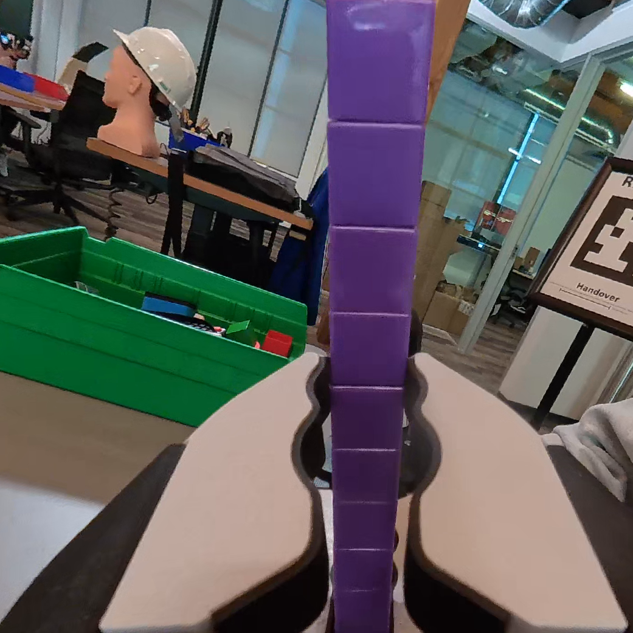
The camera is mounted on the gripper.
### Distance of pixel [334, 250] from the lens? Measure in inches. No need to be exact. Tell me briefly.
Around 4 inches.

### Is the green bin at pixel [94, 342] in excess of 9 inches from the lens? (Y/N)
Y

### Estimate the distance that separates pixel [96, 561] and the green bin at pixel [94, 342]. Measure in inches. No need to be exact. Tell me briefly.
About 16 inches, straight-line.

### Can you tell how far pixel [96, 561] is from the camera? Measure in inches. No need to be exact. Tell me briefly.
Pixel [96, 561] sits about 3 inches away.

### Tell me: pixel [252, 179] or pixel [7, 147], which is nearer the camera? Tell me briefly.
Pixel [252, 179], it seems.

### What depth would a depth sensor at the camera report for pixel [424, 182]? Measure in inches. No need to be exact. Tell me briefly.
Depth: 200 inches.

